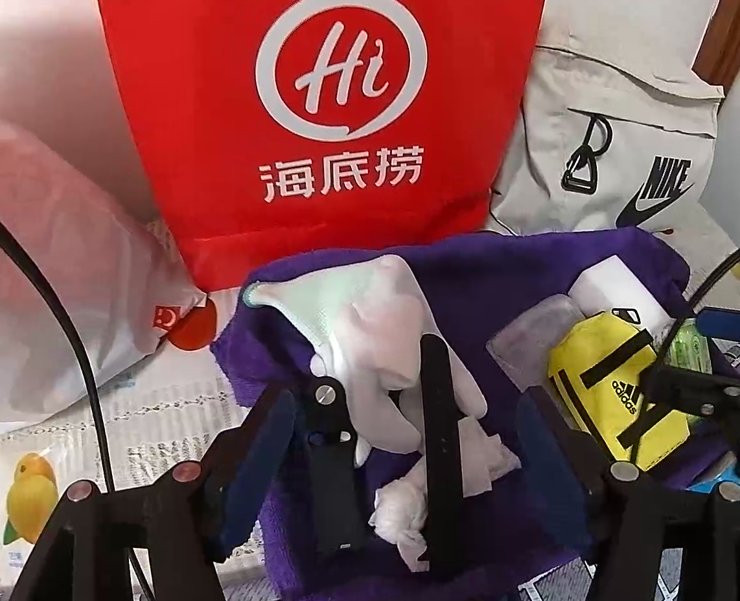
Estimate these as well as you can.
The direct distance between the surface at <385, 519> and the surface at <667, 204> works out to 376 millimetres.
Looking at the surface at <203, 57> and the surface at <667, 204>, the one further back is the surface at <667, 204>.
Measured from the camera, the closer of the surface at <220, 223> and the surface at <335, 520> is the surface at <335, 520>.
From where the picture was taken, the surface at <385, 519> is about 176 millimetres away.
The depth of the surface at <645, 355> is 218 millimetres.
